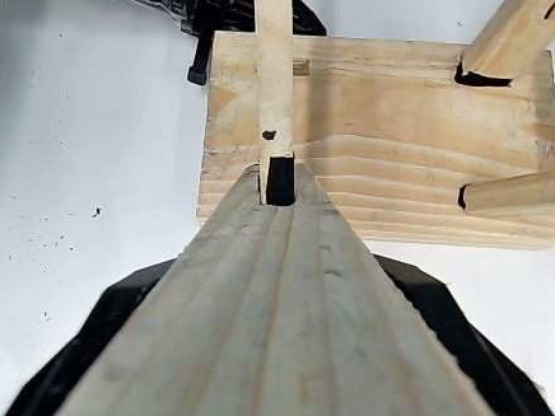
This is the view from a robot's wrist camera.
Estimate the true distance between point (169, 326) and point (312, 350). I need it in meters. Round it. That's roughly 0.02m.
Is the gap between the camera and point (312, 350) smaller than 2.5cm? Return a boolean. false
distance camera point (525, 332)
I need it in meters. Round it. It's about 0.26m away.
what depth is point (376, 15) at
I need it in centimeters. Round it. Its depth is about 33cm.
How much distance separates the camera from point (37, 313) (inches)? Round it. Approximately 10in.
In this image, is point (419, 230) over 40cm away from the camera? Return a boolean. false
